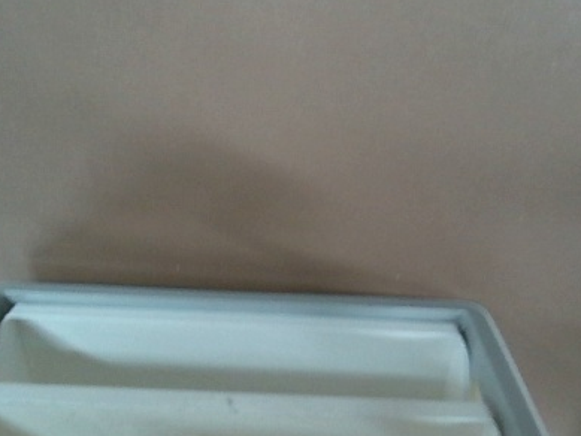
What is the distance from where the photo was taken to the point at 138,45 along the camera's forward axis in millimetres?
286

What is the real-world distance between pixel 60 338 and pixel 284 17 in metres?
0.206

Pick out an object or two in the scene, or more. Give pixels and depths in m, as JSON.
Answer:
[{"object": "stepped white drawer fronts", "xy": [223, 423], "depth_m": 0.258}]

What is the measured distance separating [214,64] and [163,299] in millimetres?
129

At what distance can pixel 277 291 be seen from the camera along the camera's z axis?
336mm

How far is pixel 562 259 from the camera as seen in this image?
1.028 feet

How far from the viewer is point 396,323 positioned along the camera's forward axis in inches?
12.55

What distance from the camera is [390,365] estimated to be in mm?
318

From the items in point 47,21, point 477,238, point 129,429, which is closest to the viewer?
point 129,429

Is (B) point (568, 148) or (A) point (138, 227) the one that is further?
(A) point (138, 227)

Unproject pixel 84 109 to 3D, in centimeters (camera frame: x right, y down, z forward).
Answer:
(-10.2, -5.3, 30.0)

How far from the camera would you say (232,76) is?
0.945 ft

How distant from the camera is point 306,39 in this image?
279 mm

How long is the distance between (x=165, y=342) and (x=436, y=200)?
0.167 metres

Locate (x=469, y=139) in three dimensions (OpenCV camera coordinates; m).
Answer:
(0.090, -0.039, 0.291)

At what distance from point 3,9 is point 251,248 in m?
0.164

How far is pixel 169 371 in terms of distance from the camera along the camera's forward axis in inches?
12.81

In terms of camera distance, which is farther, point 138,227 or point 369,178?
point 138,227
